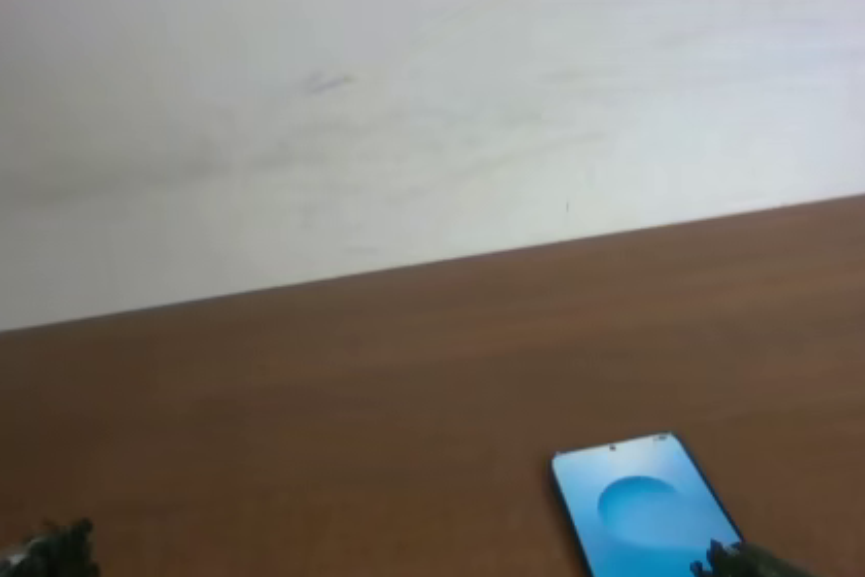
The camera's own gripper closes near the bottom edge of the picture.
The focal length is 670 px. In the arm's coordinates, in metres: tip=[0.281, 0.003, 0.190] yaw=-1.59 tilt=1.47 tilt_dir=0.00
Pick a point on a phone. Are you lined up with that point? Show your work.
Phone: pixel (649, 518)
Spot straight below the gripper: below the picture
Error right in the picture ≈ 0.090 m
Error up in the picture ≈ 0.175 m
Picture right, in the arm's axes = (cos(yaw), sin(yaw)) = (cos(-1.59), sin(-1.59)) = (-0.019, -1.000)
Picture up, in the arm's axes = (-sin(yaw), cos(yaw)) = (1.000, -0.019)
Move = error right · picture right + error up · picture up = 0.090 · (-0.019, -1.000) + 0.175 · (1.000, -0.019) = (0.173, -0.093) m
Goal = tip + move = (0.281, 0.003) + (0.173, -0.093) = (0.454, -0.090) m
Length of the move = √(0.173² + (-0.093)²) = 0.196 m
Lined up (within 0.02 m)? 0.196 ≥ 0.02, so no
